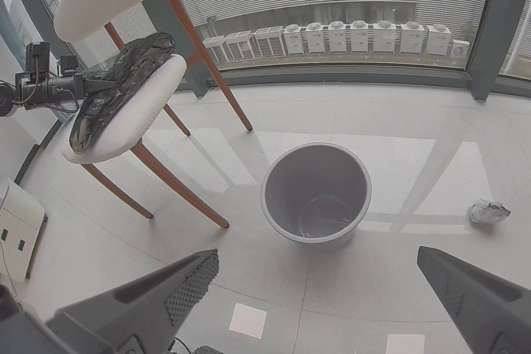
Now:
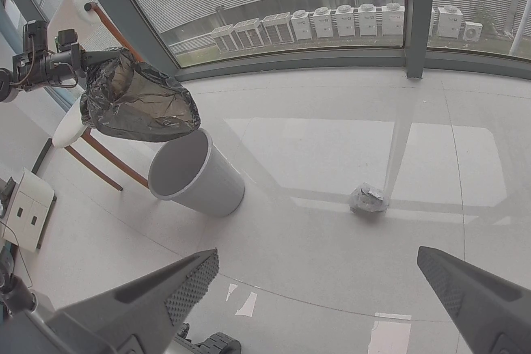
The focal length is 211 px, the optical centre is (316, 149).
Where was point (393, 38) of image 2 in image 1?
[383, 55]
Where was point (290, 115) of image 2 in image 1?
[284, 129]
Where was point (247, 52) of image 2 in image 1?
[238, 65]
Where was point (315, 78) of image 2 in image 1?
[306, 92]
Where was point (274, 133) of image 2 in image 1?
[268, 147]
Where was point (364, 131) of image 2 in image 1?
[356, 145]
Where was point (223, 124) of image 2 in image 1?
[214, 137]
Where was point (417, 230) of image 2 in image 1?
[410, 239]
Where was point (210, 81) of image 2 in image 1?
[199, 91]
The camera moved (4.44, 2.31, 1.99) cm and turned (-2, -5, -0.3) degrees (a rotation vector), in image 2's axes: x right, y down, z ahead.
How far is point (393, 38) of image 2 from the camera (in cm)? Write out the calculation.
Same point in image 1: (383, 55)
Lens distortion: too large to triangulate
Depth ≈ 85.4 cm
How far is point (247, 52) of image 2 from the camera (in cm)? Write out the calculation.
Same point in image 1: (238, 65)
Lens distortion: too large to triangulate
Depth ≈ 106.2 cm
